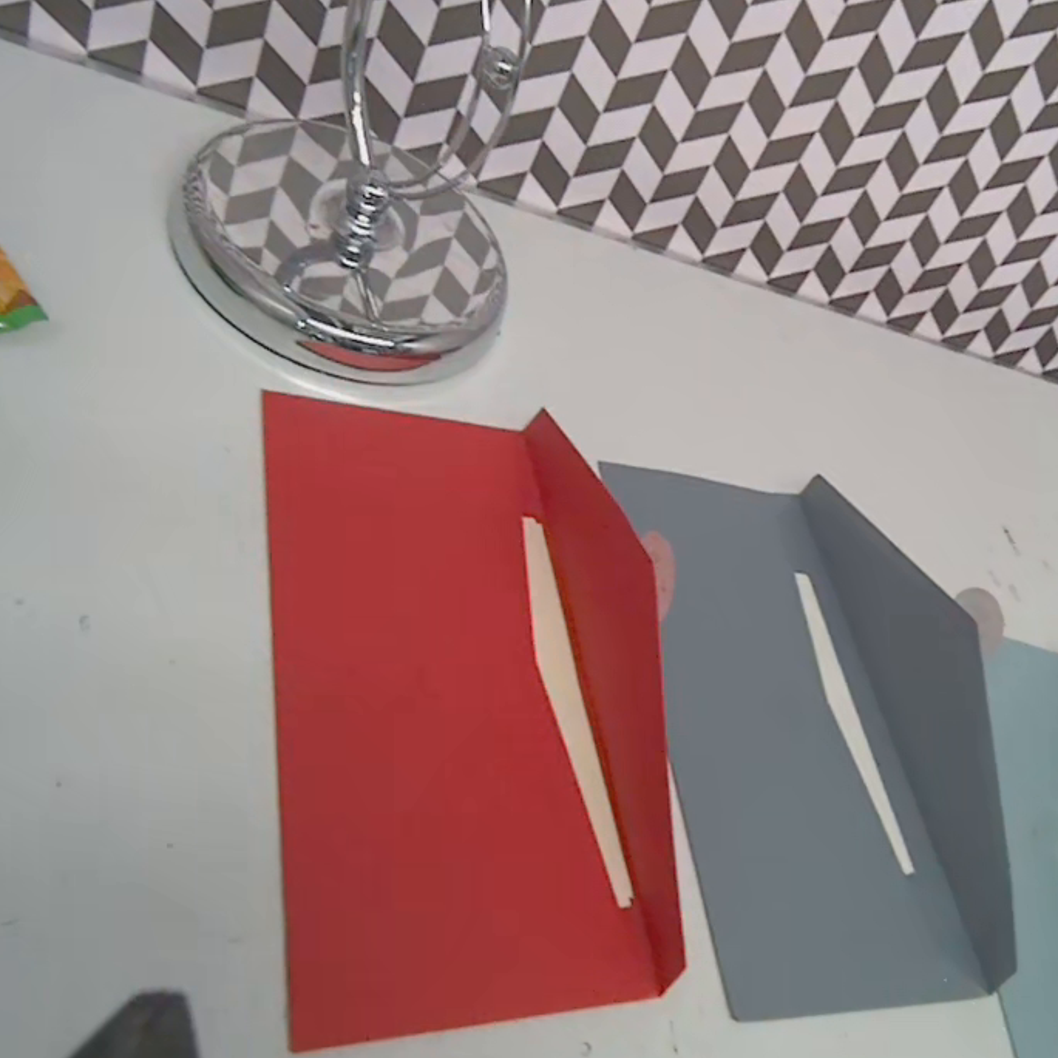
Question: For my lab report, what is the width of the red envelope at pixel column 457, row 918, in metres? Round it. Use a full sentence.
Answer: The true width of the red envelope at pixel column 457, row 918 is 0.13m.

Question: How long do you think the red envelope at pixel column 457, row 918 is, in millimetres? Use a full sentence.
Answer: The longest measurement of the red envelope at pixel column 457, row 918 is around 220mm.

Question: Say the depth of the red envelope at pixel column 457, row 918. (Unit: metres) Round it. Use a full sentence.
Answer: The distance from the camera to the red envelope at pixel column 457, row 918 is 0.31m.

